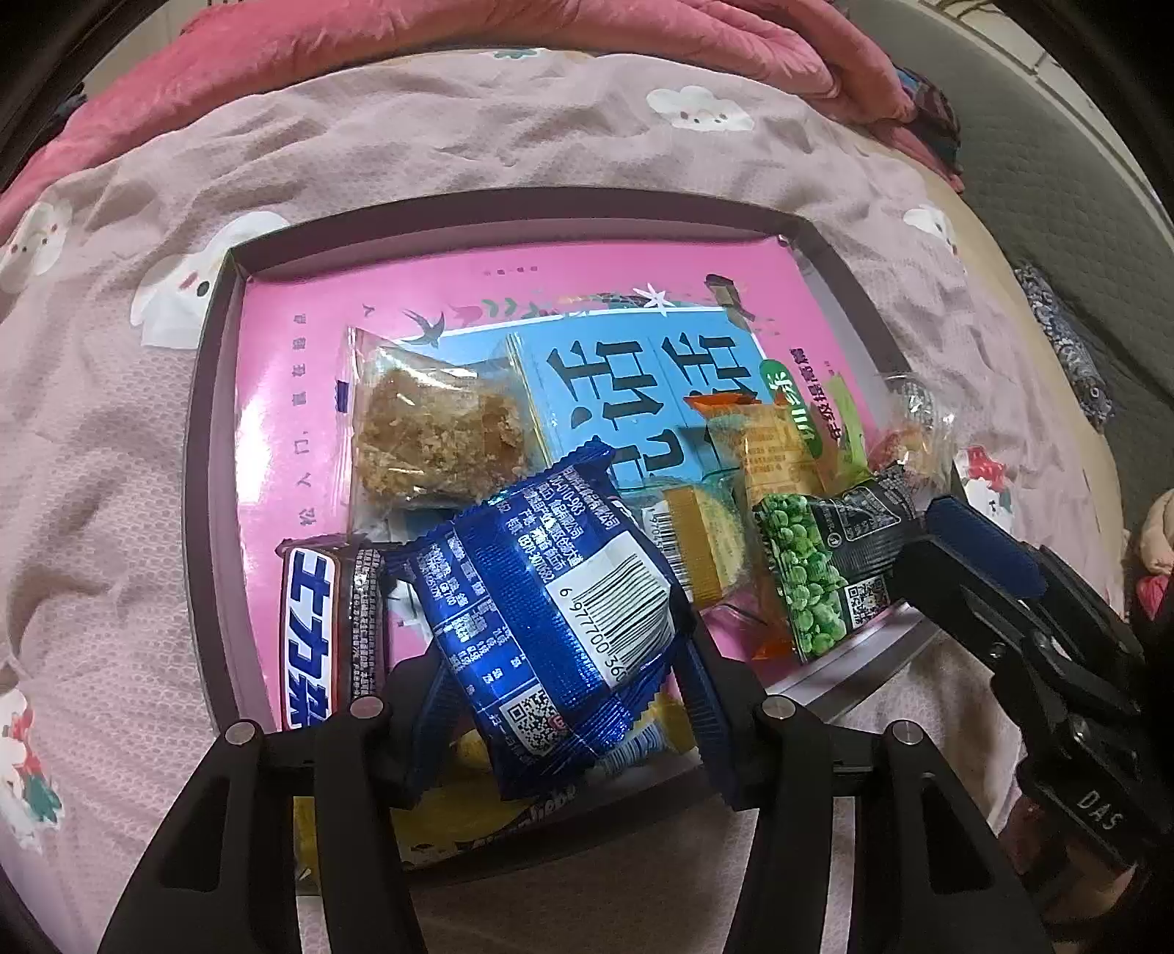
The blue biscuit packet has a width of 52 mm.
